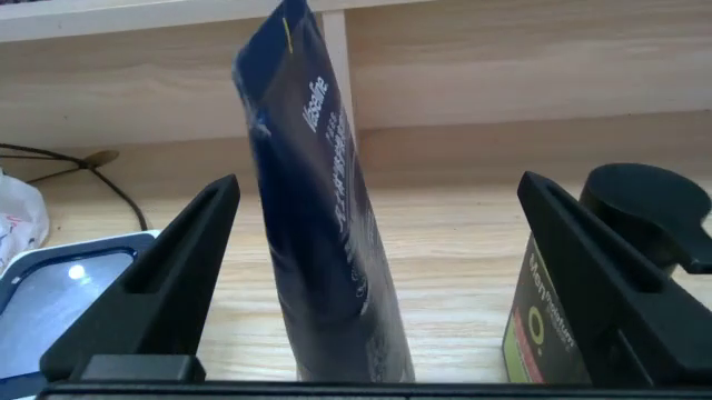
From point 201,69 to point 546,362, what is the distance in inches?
17.15

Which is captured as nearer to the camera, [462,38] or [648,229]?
[648,229]

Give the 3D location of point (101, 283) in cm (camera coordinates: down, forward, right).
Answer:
(4.7, 20.4, -14.4)

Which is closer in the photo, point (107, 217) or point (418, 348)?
point (418, 348)

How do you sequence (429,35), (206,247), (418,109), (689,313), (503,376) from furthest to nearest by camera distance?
1. (418,109)
2. (429,35)
3. (503,376)
4. (206,247)
5. (689,313)

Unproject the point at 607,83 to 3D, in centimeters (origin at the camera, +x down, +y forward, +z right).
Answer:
(-12.7, 39.0, 27.3)

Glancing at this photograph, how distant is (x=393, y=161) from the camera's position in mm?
389

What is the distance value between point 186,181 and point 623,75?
0.49 m

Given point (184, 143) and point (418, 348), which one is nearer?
point (418, 348)

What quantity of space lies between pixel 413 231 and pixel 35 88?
0.49 meters

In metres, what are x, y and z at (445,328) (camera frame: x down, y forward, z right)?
(0.082, 0.233, 0.058)

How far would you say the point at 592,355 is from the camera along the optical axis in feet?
0.28

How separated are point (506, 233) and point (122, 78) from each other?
0.46m

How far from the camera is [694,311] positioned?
70 millimetres

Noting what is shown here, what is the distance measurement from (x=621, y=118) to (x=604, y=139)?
0.06 m

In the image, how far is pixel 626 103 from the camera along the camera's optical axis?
1.329 ft

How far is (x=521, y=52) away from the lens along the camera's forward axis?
0.37 m

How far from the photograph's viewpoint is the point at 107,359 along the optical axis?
0.197 ft

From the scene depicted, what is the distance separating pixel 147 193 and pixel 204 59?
165 millimetres

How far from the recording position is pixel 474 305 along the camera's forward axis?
245 mm

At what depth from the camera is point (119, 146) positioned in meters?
0.49

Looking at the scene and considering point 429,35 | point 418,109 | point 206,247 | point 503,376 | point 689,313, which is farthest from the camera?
point 418,109

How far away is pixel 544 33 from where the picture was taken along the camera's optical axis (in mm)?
360
